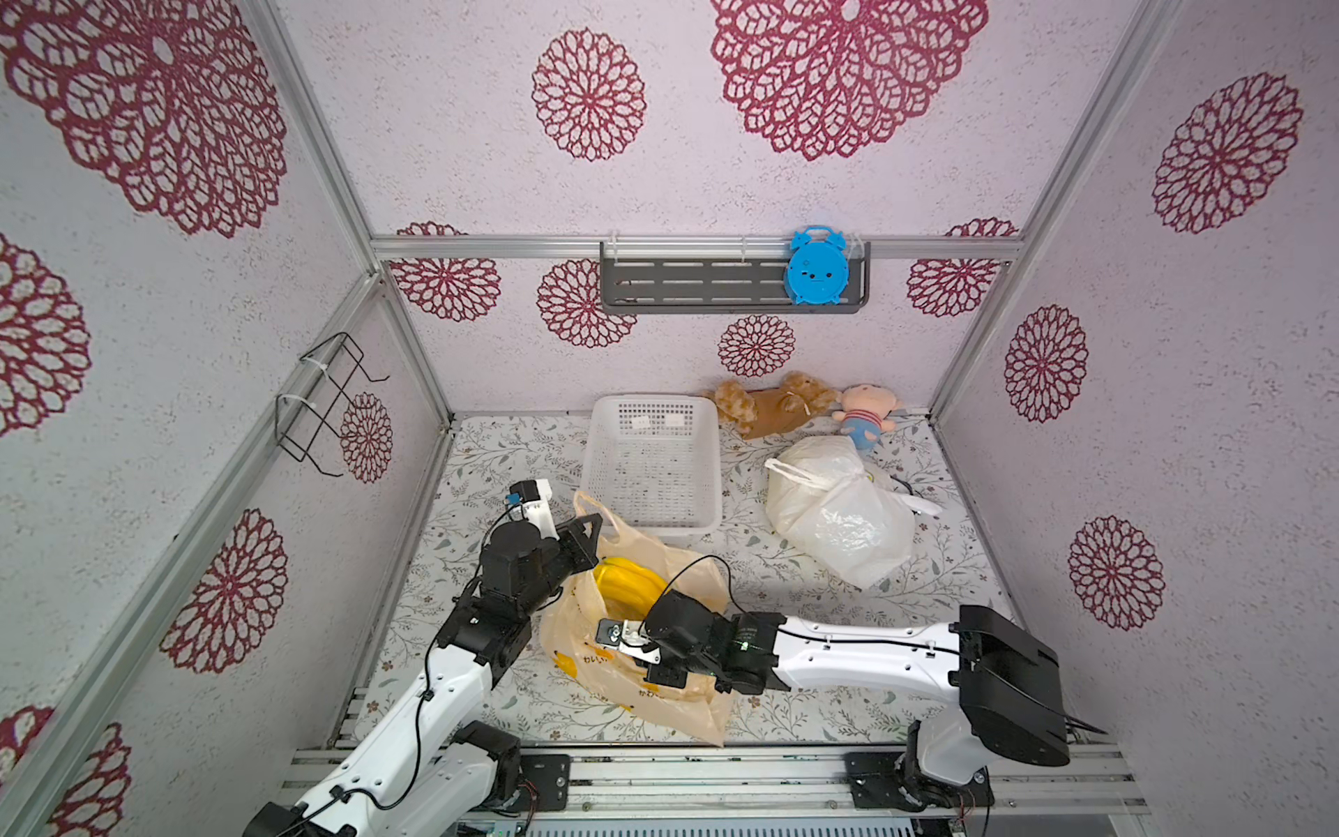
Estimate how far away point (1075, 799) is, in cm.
75.6
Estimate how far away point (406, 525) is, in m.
1.10
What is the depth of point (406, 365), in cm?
112.0
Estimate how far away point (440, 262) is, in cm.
98.5
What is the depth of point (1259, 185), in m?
0.60
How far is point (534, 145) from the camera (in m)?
0.83
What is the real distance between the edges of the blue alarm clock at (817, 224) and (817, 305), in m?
0.16
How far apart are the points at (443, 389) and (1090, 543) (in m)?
1.31
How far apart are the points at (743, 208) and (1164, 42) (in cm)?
59.5
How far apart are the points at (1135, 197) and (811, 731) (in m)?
0.92
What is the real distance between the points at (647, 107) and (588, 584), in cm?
72.8
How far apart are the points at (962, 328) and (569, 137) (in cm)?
86.2
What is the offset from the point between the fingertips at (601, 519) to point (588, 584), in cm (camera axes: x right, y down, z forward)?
-1.6, 9.3, -2.5
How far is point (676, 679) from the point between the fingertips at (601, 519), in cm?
25.2
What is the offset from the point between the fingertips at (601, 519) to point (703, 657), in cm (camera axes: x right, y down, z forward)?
14.1, 13.4, -20.4
